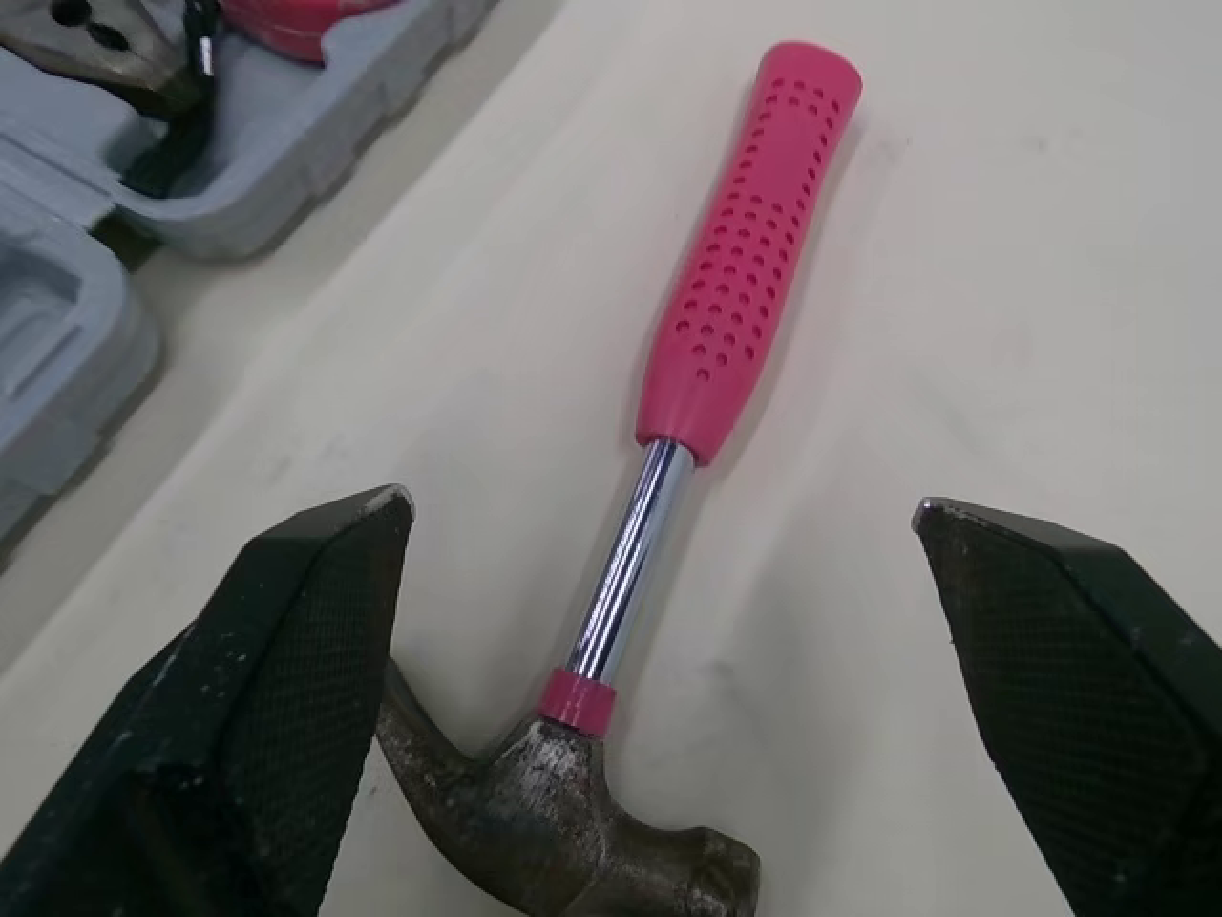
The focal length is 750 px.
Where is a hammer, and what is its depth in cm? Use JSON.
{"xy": [527, 820], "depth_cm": 10.9}
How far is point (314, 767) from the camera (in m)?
0.068
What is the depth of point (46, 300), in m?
0.134
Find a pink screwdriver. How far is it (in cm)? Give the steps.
Location: (728, 300)
Opposite edges: (648, 370), (743, 405)
Size in the image = sqrt((743 - 648)^2 + (405 - 370)^2) = 101 px
Real size: about 1.9 cm
Depth = focal length * real size / size in the image = 750 * 1.9 / 101 = 14.1 cm
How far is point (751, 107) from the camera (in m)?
0.161
